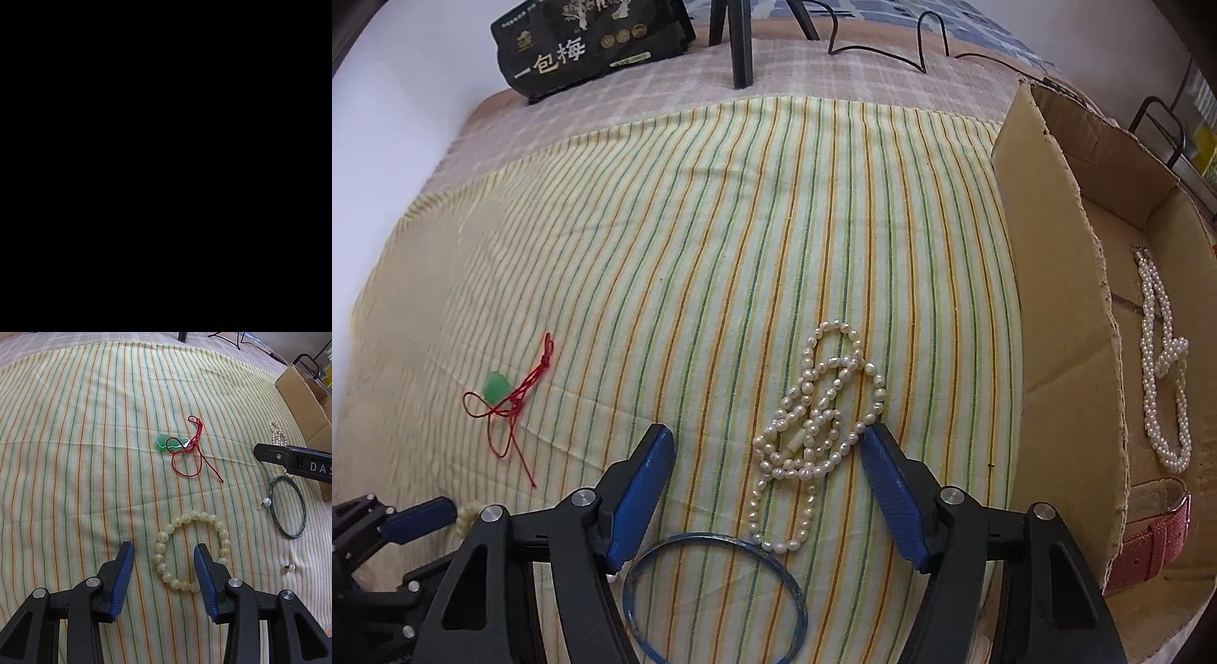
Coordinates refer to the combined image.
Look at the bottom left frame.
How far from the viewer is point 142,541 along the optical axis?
120mm

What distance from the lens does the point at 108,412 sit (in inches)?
5.68

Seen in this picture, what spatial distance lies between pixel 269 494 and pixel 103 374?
21.5cm

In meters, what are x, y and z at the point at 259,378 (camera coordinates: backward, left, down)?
(-0.255, -0.175, -0.223)

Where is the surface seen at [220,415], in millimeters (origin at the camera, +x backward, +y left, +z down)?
(-179, -59, -89)

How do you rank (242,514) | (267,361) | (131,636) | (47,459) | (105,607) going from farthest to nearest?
(267,361) > (242,514) > (47,459) > (131,636) > (105,607)

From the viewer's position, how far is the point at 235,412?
0.19 m

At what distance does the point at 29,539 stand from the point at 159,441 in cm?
12.5

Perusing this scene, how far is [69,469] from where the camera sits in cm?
12.0

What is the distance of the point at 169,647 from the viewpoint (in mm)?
100

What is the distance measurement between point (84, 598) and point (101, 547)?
1.96 inches

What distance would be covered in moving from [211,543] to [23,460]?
162 millimetres

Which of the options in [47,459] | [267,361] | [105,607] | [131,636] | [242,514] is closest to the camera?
[105,607]

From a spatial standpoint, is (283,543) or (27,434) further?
(283,543)

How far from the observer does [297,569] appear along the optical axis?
0.483ft

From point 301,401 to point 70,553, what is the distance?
0.37m

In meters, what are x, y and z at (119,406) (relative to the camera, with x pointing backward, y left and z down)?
(-0.150, 0.042, -0.084)

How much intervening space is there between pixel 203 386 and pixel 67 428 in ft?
0.54

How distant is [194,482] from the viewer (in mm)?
144

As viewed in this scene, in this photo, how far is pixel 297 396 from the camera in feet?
0.71

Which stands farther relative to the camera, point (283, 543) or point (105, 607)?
point (283, 543)

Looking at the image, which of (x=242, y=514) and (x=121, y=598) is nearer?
(x=121, y=598)

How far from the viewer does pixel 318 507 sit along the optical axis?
0.19 meters
